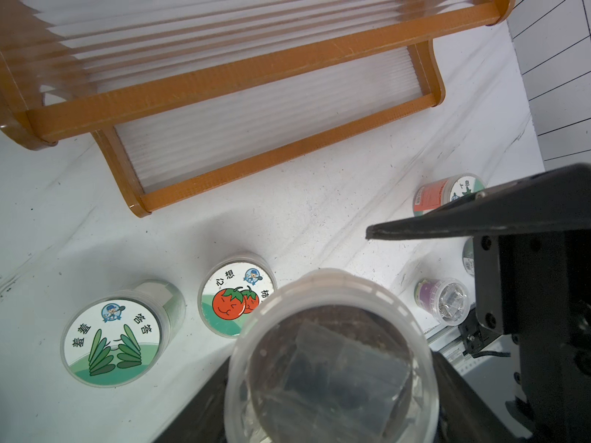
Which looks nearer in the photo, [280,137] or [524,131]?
[280,137]

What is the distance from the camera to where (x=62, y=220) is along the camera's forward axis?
33.3cm

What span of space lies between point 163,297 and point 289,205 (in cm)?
18.9

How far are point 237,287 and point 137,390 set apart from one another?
0.20 m

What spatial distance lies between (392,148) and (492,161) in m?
0.23

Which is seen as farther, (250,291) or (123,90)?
(250,291)

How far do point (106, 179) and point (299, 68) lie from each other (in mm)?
270

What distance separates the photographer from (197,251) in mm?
358

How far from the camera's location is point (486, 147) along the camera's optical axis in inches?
17.66

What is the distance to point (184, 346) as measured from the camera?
1.163ft

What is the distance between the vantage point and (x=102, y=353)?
0.26 m

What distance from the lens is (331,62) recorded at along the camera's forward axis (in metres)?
0.24

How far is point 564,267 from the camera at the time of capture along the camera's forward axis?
8.5 centimetres

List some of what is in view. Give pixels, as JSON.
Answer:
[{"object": "clear plastic seed container", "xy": [329, 364]}]

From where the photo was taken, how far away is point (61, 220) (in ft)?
1.09

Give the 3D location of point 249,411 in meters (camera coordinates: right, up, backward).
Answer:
(-0.012, -0.048, -0.070)

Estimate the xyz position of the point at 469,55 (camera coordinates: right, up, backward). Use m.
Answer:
(0.338, 0.304, -0.442)

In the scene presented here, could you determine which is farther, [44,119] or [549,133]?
[549,133]
